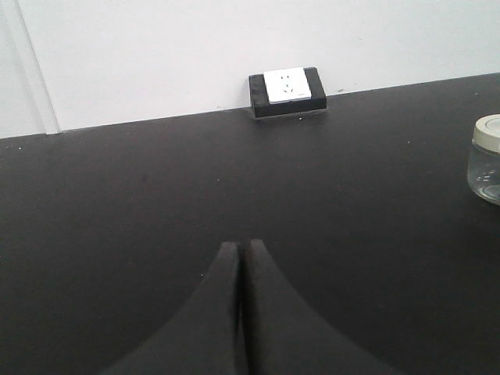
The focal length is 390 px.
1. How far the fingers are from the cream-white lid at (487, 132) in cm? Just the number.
37.3
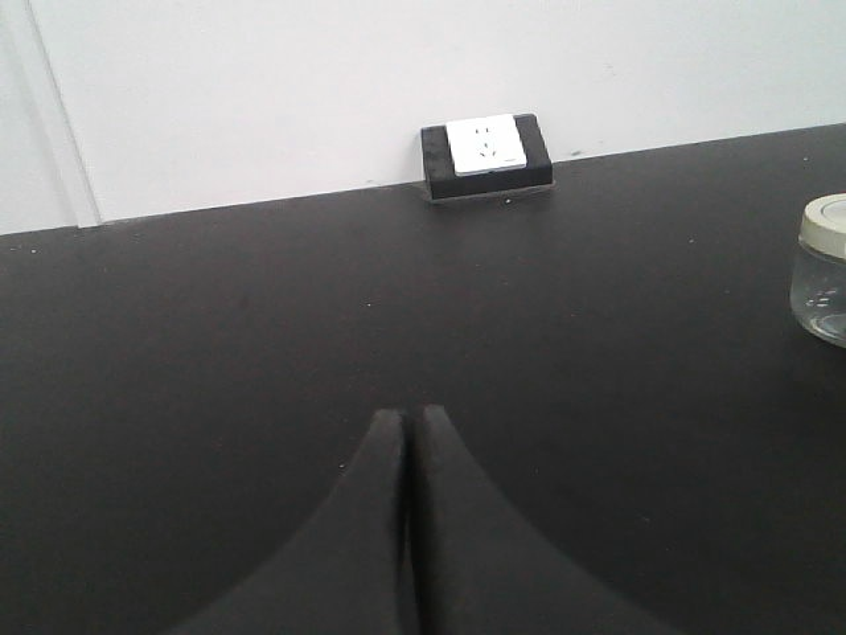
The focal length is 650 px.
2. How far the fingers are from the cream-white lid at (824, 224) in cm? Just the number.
37.4
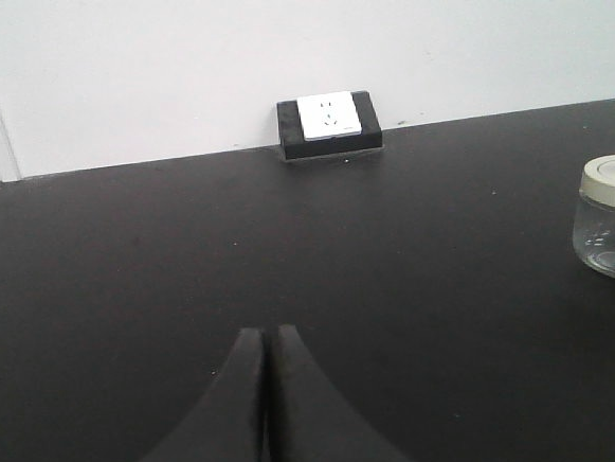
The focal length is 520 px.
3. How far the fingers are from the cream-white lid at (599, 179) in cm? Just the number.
37.3
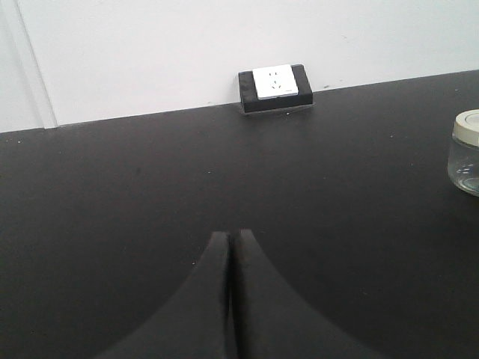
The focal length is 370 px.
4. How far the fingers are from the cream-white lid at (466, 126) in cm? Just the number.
37.5
